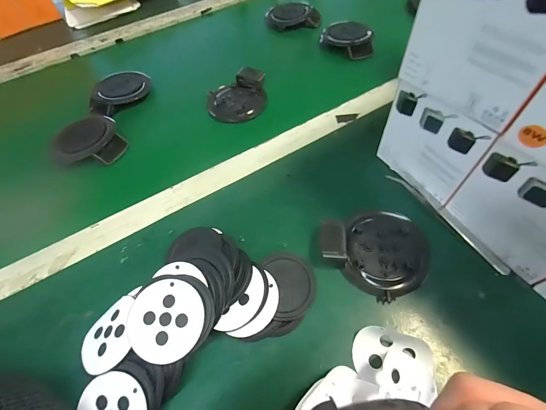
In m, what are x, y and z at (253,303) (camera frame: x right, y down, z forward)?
(-0.018, 0.089, 0.258)

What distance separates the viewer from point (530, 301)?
10.17 inches

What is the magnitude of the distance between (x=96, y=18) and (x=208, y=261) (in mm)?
617

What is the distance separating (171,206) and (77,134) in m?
0.190

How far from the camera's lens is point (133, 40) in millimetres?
564

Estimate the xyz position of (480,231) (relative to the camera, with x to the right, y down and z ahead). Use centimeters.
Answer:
(20.0, 2.6, 27.6)

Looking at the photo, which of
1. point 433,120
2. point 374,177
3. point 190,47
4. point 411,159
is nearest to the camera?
point 433,120

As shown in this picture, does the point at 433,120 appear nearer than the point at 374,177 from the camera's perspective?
Yes

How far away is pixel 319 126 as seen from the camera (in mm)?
390

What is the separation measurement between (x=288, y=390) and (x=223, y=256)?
0.121 m

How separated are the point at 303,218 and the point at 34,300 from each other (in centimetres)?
28.5

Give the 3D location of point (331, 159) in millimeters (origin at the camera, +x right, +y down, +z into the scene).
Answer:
(73, -57, 359)

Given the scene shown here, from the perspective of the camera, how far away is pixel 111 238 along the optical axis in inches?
12.42

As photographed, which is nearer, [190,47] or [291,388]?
[291,388]

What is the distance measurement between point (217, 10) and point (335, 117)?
41.2 cm

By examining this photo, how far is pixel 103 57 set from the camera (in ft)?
1.842

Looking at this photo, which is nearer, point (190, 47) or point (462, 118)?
point (462, 118)

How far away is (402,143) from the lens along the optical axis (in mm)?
309

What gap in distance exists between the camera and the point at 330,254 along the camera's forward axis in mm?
268

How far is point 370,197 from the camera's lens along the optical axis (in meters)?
0.334

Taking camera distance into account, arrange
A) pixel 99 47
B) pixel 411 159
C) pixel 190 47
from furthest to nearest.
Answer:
pixel 190 47, pixel 99 47, pixel 411 159

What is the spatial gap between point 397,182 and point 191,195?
241 mm

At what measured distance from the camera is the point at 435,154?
0.907 ft
